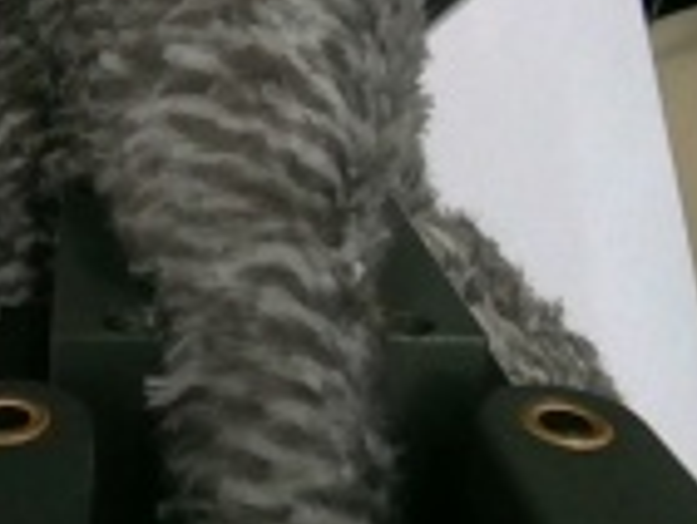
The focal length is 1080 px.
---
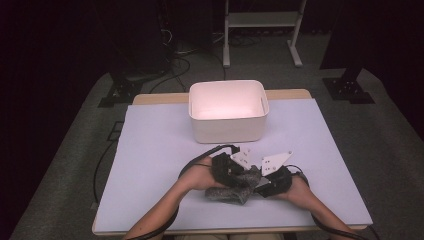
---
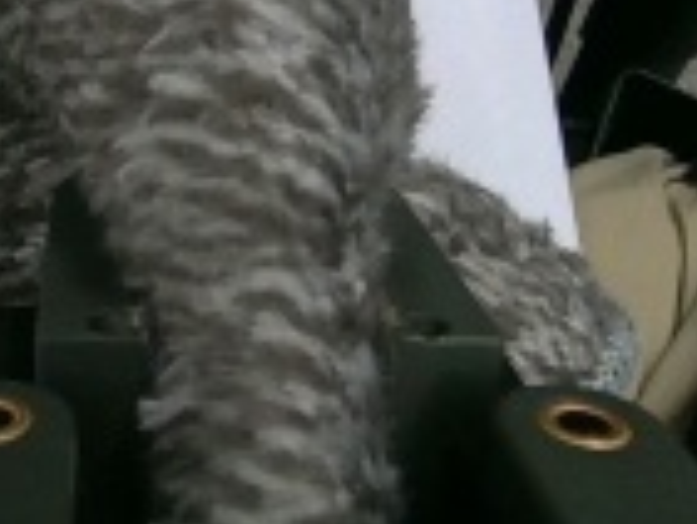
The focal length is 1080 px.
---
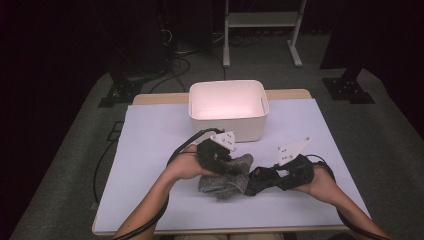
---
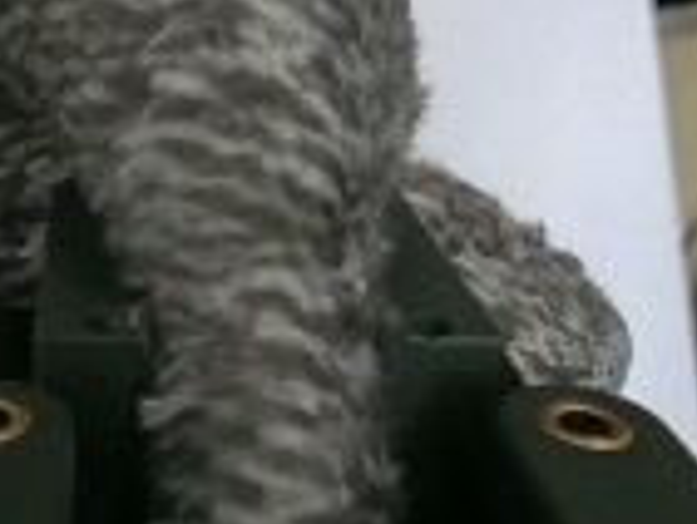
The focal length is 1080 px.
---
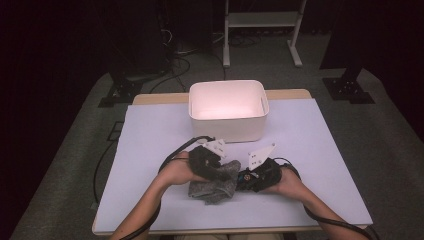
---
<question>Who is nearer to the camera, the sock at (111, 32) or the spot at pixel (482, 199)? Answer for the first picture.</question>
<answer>The sock at (111, 32)</answer>
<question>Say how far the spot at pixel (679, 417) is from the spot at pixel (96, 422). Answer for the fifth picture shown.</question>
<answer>17 centimeters</answer>
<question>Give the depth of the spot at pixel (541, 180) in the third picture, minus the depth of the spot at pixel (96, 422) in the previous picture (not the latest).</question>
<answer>20 centimeters</answer>
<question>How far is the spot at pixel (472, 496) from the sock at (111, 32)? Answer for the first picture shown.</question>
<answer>4 centimeters</answer>
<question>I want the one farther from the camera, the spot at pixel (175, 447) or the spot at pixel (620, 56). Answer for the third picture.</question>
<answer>The spot at pixel (620, 56)</answer>
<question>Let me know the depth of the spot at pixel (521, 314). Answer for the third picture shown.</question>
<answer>10 centimeters</answer>
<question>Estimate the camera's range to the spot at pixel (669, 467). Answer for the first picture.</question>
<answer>7 centimeters</answer>
